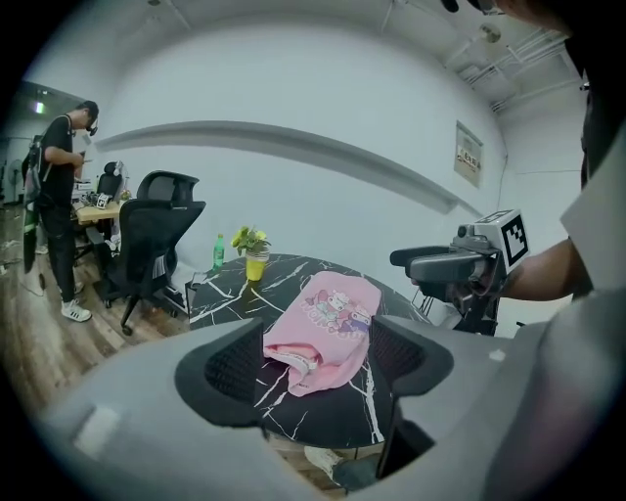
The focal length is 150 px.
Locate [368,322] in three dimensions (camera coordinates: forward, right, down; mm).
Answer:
(345, 134, 195)

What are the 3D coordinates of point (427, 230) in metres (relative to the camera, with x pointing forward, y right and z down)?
(1.128, 0.992, -0.144)

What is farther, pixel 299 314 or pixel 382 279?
pixel 382 279

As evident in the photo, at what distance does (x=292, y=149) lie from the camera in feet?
3.148

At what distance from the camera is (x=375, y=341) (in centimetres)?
7.8

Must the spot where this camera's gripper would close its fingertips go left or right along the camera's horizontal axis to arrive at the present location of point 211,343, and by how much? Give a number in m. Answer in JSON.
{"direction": "left", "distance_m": 0.052}

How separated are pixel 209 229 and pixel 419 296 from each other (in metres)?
1.966

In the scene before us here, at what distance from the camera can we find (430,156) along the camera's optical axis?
2.769 feet

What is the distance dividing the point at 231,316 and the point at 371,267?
1.106 meters

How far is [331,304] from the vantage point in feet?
1.221

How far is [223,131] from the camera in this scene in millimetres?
892

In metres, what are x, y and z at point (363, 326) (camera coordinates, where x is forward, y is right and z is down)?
(0.324, 0.114, 0.193)

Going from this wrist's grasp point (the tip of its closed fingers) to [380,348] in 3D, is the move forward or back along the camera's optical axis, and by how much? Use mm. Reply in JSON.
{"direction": "back", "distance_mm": 38}

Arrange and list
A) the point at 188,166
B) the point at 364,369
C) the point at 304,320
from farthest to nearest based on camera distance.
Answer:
the point at 188,166, the point at 304,320, the point at 364,369

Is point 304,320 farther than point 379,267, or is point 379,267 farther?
point 379,267

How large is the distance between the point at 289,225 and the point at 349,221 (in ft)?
1.493

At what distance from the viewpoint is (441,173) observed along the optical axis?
2.869 feet

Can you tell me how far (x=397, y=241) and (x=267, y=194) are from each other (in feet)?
3.591

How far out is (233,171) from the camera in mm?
975

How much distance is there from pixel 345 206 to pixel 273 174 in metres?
0.584

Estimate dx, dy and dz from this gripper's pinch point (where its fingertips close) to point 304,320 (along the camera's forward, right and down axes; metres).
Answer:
(0.200, -0.033, 0.112)

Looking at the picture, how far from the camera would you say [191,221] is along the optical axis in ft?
2.504

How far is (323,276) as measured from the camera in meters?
0.477

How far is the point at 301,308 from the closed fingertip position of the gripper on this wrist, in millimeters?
255

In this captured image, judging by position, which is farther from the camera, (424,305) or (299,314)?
(424,305)

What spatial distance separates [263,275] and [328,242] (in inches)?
27.05

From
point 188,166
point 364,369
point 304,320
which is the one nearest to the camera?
point 364,369
